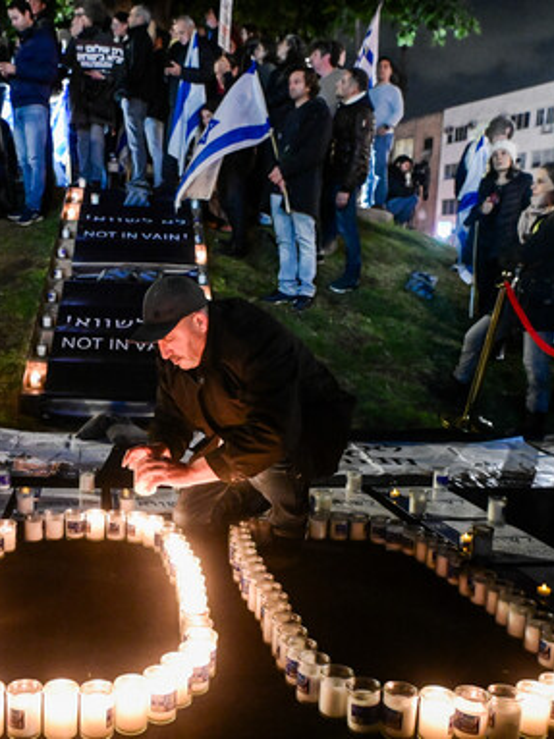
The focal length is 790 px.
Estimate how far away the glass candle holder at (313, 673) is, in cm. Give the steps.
Endpoints: (317, 651), (300, 702)
Actual span ~ 18.5 cm
Span in pixels = sqrt((317 - 300)**2 + (702 - 651)**2) = 54 px
Distance = focal length * actual span / span in pixels = 790 * 18.5 / 54 = 270.6 cm
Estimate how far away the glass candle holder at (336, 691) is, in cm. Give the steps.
Endpoints: (339, 664), (330, 718)
Actual span ~ 18.1 cm
Span in pixels = sqrt((339 - 330)**2 + (718 - 664)**2) = 55 px
Distance = focal length * actual span / span in pixels = 790 * 18.1 / 55 = 260.0 cm
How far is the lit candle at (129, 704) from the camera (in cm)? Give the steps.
Endpoints: (130, 673), (132, 736)
Actual span ~ 19.6 cm
Span in pixels = sqrt((132 - 130)**2 + (736 - 673)**2) = 63 px
Distance = focal length * actual span / span in pixels = 790 * 19.6 / 63 = 245.8 cm
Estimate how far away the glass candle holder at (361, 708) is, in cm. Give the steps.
Endpoints: (365, 676), (362, 733)
Actual span ~ 18.3 cm
Span in pixels = sqrt((365 - 362)**2 + (733 - 676)**2) = 57 px
Distance = focal length * actual span / span in pixels = 790 * 18.3 / 57 = 253.6 cm
